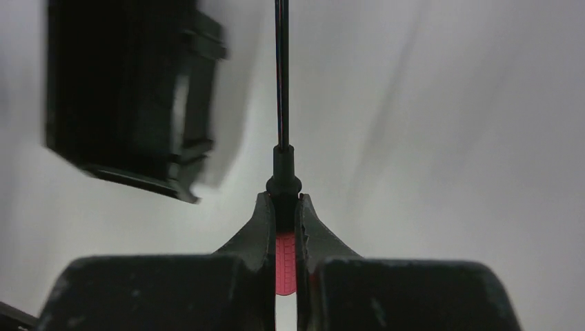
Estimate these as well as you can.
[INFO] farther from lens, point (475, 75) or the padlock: No padlock in view.
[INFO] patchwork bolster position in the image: Not in frame.
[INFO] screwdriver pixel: (283, 173)
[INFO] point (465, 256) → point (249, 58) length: 288 mm.
